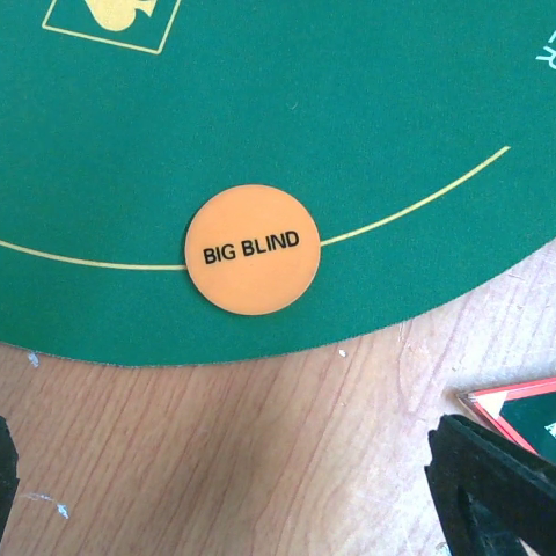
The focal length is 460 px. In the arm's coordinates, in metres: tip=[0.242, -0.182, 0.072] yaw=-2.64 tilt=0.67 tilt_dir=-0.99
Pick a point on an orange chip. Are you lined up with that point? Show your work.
Orange chip: pixel (254, 238)
Where the gripper would land if it went straight down: (230, 423)
Offset right in the image ≈ 0.010 m
Offset up in the image ≈ 0.065 m
Image right, in the arm's axes = (cos(yaw), sin(yaw)) = (cos(-2.64), sin(-2.64)) = (-0.877, -0.481)
Image up, in the arm's axes = (-sin(yaw), cos(yaw)) = (0.481, -0.877)
Move = offset right * image right + offset up * image up = 0.010 * (-0.877, -0.481) + 0.065 * (0.481, -0.877) = (0.022, -0.062) m
Target = tip + move = (0.242, -0.182) + (0.022, -0.062) = (0.264, -0.244) m
Distance to move = sqrt(0.022^2 + (-0.062)^2) = 0.066 m
Lined up (within 0.02 m)? 0.066 >= 0.02, so no
